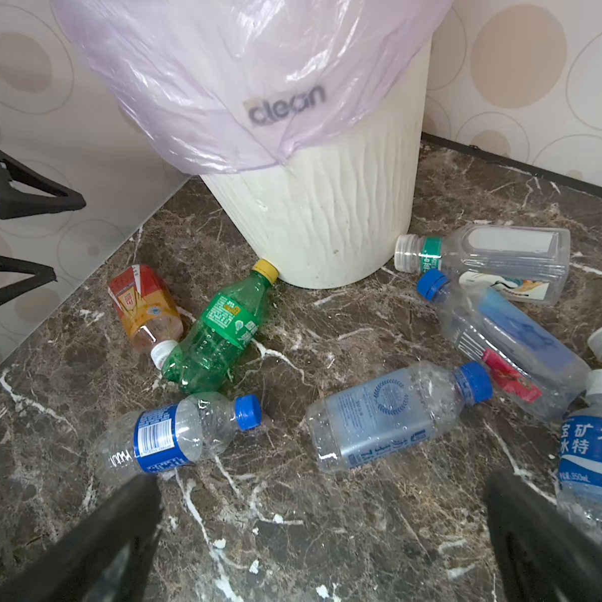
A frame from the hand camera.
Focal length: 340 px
Input: Would a gripper nudging the blue-capped bottle at (173, 435) straight to the image's closest side edge push it right or left?
Output: left
Input: Splitting the image down the middle and listing items per half, on which half's list, right or left, does the blue-labelled bottle at (538, 370) not appear?
Output: left
Input: If the arm picks up objects in order from the left of the image to the right, which does it grab first, the blue-capped bottle at (173, 435) or the blue-labelled bottle at (538, 370)?
Output: the blue-capped bottle
